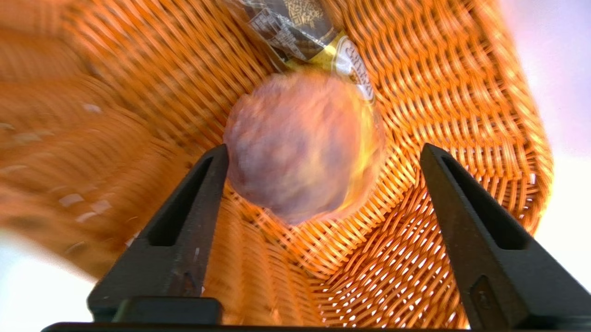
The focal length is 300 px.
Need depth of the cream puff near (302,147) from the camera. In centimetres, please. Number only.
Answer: 12.1
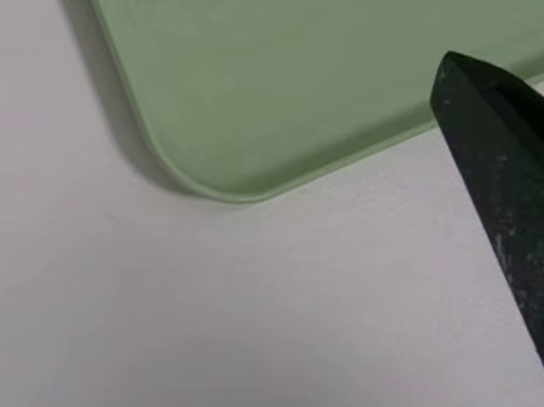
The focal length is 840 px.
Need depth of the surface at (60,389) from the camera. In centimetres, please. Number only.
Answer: 27.0
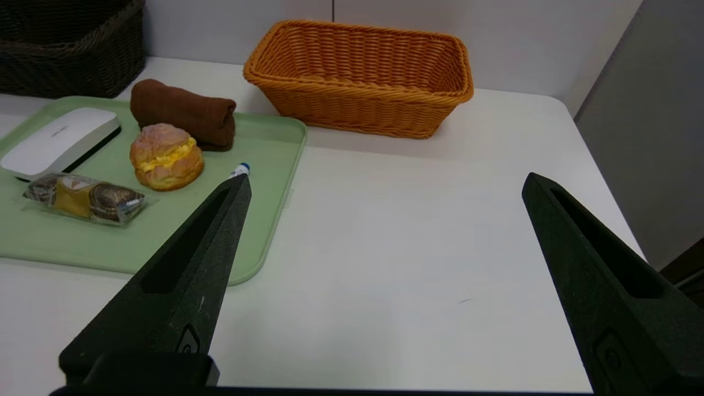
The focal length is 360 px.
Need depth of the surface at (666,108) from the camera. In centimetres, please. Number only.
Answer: 66.2
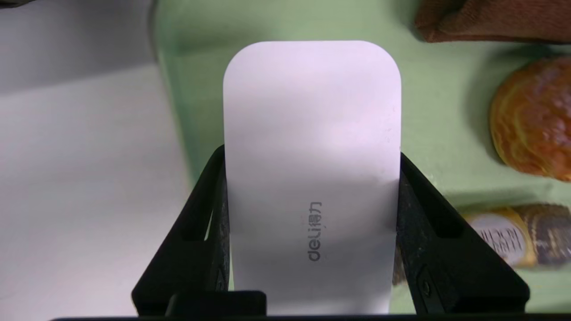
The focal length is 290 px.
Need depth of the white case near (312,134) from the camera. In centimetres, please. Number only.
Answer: 10.7
